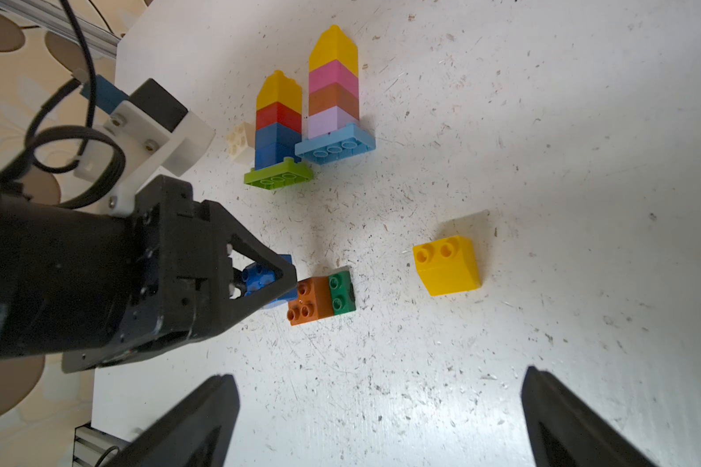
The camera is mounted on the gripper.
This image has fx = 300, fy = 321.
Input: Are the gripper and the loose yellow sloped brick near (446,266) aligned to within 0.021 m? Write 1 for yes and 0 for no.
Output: 0
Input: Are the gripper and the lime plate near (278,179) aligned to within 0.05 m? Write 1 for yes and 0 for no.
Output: 0
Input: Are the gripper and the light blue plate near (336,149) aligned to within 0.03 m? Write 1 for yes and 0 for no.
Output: 0
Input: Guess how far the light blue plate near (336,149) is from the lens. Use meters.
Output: 0.255
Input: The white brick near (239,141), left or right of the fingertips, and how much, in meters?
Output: 0.151 left
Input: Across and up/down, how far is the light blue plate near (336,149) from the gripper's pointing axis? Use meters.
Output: 0.034 left and 0.028 up
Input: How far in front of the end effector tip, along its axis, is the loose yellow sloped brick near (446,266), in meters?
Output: 0.090
